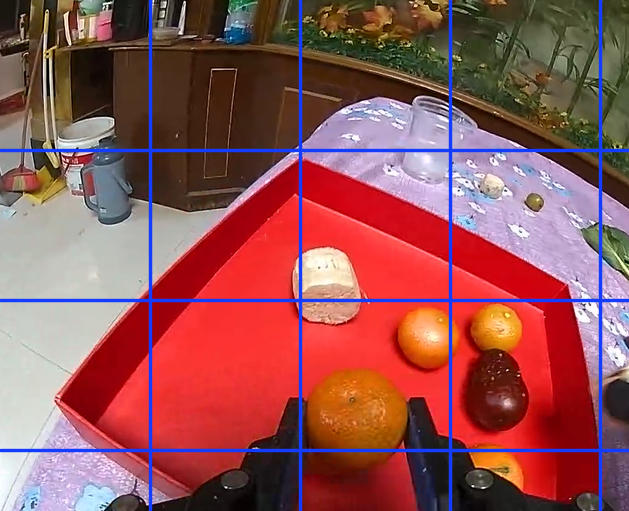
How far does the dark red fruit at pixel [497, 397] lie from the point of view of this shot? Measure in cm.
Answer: 15.7 centimetres
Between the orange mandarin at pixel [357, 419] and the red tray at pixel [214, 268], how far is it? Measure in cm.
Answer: 13.1 centimetres
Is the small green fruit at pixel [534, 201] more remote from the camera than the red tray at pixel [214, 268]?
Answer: yes
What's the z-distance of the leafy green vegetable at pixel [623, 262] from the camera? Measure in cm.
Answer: 36.6 centimetres
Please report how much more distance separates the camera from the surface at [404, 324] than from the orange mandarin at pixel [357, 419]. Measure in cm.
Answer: 8.1 centimetres
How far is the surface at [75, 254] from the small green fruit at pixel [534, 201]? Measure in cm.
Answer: 153.0 centimetres
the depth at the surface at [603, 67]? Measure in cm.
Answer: 97.5 centimetres
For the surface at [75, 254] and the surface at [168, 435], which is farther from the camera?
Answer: the surface at [75, 254]
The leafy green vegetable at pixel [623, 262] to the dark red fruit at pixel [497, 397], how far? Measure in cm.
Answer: 38.8 centimetres
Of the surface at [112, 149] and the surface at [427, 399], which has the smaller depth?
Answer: the surface at [427, 399]
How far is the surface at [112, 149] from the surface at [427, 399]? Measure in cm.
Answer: 154.4 centimetres
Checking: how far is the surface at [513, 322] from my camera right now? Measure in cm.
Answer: 20.0 centimetres
